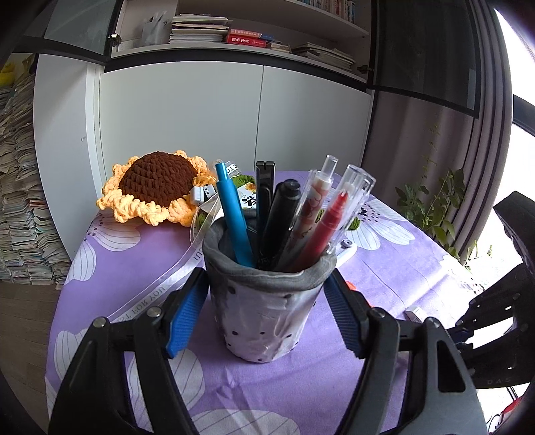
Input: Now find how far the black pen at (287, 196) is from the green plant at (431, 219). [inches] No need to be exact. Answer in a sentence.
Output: In the real scene, the green plant at (431, 219) and the black pen at (287, 196) are separated by 29 inches, point to point.
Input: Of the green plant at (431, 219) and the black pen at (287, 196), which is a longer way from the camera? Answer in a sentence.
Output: Seen from the camera, of the green plant at (431, 219) and the black pen at (287, 196) the further one is the green plant.
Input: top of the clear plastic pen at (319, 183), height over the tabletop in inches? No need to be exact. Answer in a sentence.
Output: The top of the clear plastic pen at (319, 183) is 5 inches above the tabletop.
